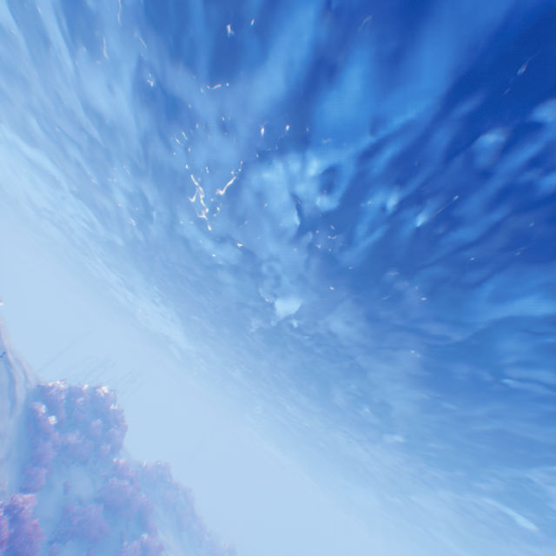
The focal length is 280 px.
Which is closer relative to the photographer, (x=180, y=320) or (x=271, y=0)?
(x=271, y=0)

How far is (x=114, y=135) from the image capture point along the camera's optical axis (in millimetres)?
13742

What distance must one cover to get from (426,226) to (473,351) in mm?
5536

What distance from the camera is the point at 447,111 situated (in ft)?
20.4

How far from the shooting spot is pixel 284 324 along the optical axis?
16.9 metres

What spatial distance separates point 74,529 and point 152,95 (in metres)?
16.8

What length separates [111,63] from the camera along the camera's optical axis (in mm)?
10742

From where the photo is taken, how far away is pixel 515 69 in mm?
5277

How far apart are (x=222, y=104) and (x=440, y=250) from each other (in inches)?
331

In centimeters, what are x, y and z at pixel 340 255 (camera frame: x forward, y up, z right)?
(1079, 86, 241)

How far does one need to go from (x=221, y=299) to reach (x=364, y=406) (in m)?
11.9

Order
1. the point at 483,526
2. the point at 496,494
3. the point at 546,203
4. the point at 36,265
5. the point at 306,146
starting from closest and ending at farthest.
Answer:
the point at 546,203
the point at 306,146
the point at 496,494
the point at 483,526
the point at 36,265

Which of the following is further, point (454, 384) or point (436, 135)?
point (454, 384)

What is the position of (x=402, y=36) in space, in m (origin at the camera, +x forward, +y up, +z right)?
(5.82, 5.07, 2.61)

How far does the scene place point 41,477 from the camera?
401 inches

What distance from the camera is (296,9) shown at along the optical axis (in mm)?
6512

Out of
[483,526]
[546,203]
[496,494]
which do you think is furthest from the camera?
[483,526]

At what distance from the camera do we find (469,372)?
11086 mm

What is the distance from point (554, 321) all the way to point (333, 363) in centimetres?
1067

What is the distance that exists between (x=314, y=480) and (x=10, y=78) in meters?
59.5

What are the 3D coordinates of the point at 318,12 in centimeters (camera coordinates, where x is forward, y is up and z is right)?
(632, 604, 92)

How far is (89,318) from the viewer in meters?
72.1

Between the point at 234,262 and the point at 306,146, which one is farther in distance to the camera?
the point at 234,262
